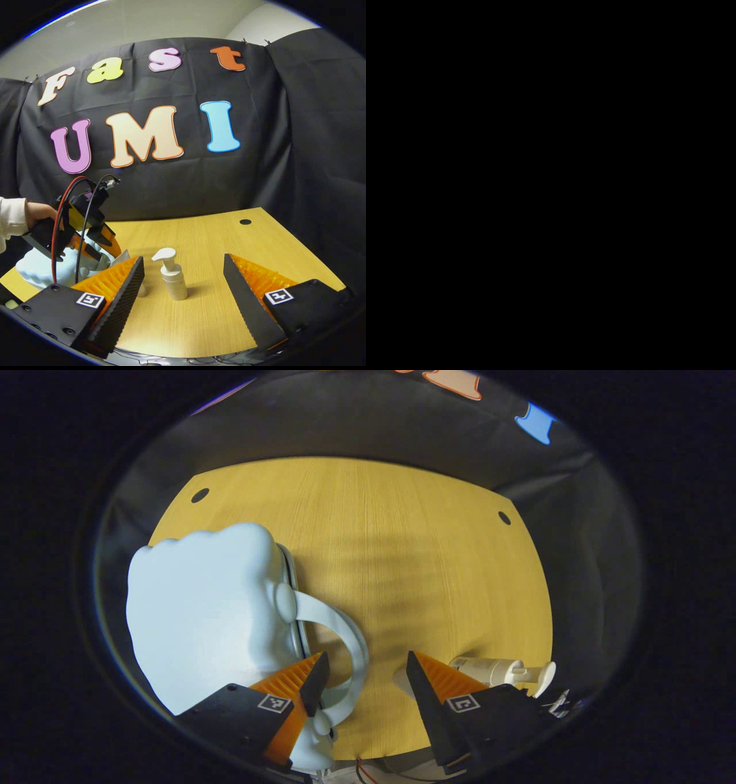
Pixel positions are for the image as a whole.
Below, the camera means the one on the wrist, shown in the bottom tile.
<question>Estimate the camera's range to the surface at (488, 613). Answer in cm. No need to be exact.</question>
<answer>around 30 centimeters</answer>
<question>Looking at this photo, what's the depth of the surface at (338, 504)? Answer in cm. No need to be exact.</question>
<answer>around 31 centimeters</answer>
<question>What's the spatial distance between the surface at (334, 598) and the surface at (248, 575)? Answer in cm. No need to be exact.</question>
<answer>around 15 centimeters</answer>
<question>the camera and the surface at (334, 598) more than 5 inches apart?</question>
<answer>yep</answer>
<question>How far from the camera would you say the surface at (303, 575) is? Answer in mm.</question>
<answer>around 253 millimeters</answer>
